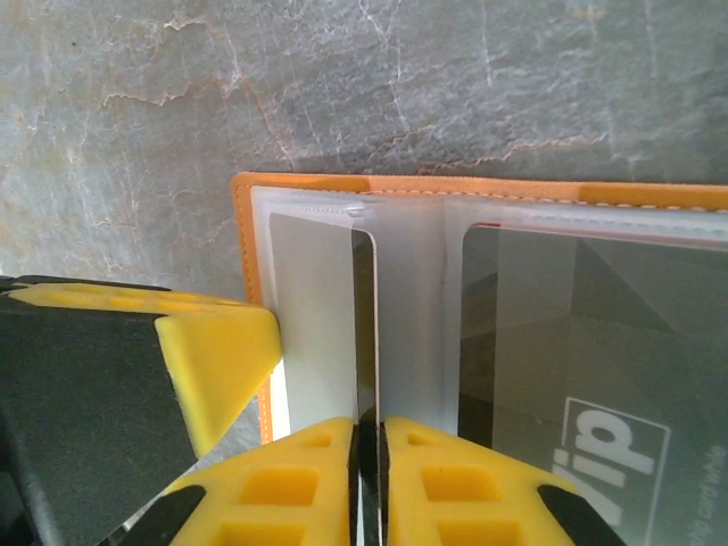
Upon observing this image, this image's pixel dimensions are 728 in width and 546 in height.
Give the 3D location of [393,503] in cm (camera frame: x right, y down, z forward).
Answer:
(0.3, 3.2, 6.1)

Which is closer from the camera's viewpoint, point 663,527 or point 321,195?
point 663,527

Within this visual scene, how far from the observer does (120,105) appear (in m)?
0.18

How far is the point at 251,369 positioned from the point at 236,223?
50 mm

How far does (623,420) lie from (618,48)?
5.7cm

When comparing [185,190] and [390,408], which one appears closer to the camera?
[390,408]

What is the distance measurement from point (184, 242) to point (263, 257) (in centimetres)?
5.6

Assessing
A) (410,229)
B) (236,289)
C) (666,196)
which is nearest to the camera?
(666,196)

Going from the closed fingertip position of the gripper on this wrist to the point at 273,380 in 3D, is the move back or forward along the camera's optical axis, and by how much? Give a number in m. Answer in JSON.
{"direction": "forward", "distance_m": 0.045}

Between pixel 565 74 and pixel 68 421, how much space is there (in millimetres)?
115

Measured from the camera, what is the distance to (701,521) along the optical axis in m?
0.07

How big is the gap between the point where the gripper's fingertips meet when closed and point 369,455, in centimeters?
0.4

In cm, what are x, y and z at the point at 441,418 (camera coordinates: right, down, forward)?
(1.6, 3.3, 9.7)

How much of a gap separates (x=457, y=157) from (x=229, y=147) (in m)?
0.08

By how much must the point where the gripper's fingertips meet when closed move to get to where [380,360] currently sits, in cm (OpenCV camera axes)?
(0.2, -1.6, 0.0)

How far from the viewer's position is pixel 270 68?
11.6 cm

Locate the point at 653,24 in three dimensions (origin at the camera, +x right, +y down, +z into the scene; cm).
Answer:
(4.1, -3.5, 6.3)

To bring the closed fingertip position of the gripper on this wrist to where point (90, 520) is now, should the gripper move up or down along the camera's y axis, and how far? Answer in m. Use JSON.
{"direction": "down", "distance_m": 0.018}

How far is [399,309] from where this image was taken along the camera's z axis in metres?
0.09

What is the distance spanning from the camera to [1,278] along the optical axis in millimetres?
122

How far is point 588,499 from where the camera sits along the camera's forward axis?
0.08m

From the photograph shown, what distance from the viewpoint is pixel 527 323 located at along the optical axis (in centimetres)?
7.8

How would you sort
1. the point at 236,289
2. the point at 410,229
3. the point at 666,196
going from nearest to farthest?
the point at 666,196
the point at 410,229
the point at 236,289

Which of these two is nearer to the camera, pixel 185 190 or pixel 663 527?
pixel 663 527

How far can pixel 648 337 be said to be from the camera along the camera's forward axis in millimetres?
65

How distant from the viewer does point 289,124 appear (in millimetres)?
117

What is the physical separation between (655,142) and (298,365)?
3.73 inches
